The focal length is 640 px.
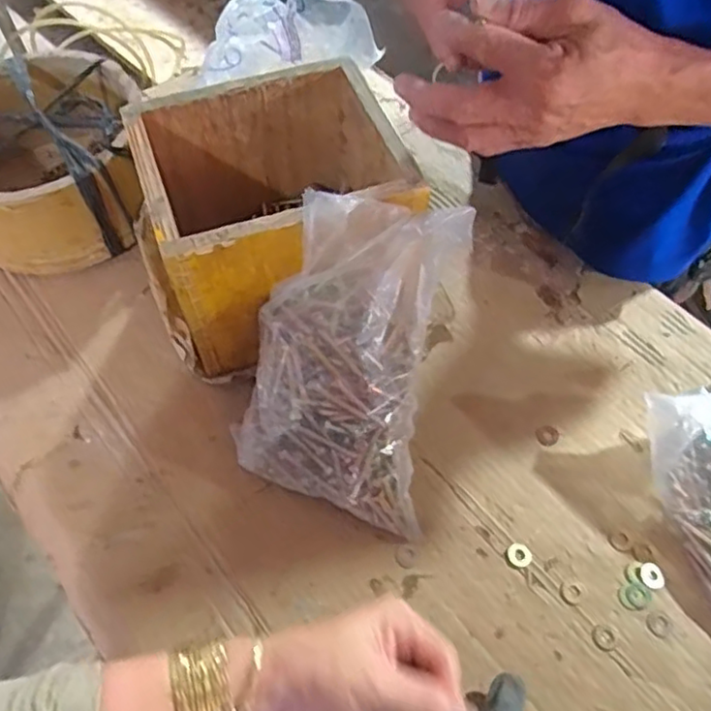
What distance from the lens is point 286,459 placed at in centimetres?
50.1

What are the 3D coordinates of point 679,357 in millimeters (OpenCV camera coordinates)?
(316, 2, 621)

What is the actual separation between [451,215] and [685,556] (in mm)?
331

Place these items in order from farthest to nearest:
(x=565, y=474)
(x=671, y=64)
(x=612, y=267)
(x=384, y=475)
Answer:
(x=612, y=267) → (x=565, y=474) → (x=384, y=475) → (x=671, y=64)

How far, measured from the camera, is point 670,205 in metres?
0.568

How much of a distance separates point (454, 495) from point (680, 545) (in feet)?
0.605

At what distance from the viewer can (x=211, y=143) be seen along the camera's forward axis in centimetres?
58.2

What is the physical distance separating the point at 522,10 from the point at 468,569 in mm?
405

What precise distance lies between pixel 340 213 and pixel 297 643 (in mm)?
288

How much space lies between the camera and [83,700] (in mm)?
319

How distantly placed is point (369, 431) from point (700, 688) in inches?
11.99

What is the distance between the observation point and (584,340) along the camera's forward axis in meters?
0.628

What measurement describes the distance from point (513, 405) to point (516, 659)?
21.7cm

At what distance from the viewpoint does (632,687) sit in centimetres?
46.5

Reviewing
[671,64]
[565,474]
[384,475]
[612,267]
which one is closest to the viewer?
[671,64]

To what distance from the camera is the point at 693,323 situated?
25.57 inches

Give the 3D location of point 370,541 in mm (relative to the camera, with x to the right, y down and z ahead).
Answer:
(12, 153, 522)

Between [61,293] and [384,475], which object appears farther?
[61,293]

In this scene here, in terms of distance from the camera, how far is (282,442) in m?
0.497

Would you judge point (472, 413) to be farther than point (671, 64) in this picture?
Yes

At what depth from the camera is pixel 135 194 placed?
635mm

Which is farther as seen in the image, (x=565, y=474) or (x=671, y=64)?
(x=565, y=474)

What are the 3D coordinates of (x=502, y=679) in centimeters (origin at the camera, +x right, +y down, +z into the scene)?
(10.3, 22.8, 44.7)
